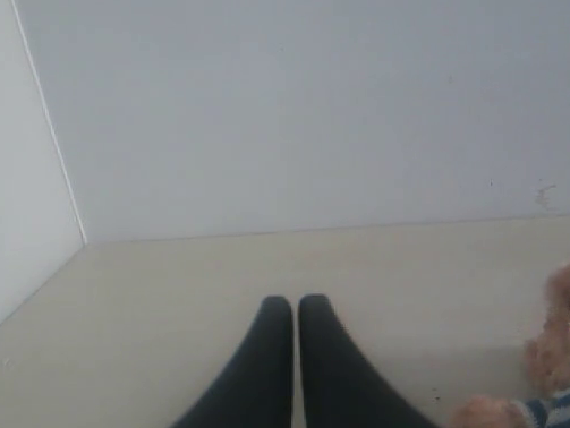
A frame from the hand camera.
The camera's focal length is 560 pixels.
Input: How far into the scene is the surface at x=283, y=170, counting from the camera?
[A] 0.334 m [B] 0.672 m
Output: B
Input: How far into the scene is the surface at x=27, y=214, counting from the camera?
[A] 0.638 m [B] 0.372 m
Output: A
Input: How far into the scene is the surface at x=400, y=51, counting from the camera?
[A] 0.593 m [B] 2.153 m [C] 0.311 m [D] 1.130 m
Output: A
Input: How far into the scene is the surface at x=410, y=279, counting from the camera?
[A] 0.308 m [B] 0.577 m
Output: B
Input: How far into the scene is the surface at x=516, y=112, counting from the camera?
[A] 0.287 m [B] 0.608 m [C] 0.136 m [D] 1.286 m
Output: B
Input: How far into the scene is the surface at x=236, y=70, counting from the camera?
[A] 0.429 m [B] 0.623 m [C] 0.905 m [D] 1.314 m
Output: B
